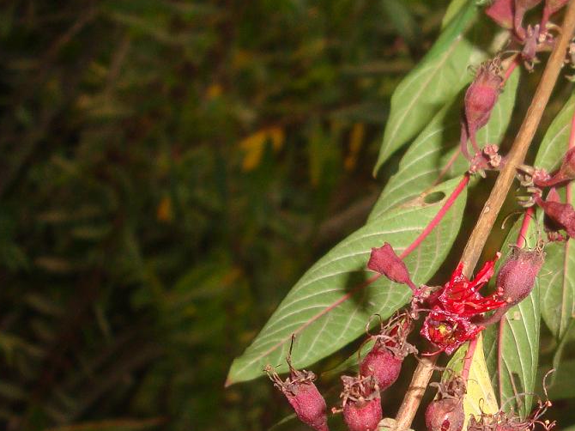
Measured along its longest side, the pink seed pod at pixel (481, 102) is about two centimetres.
The estimated depth of the pink seed pod at pixel (481, 102) from the camera is twenty-seven centimetres.
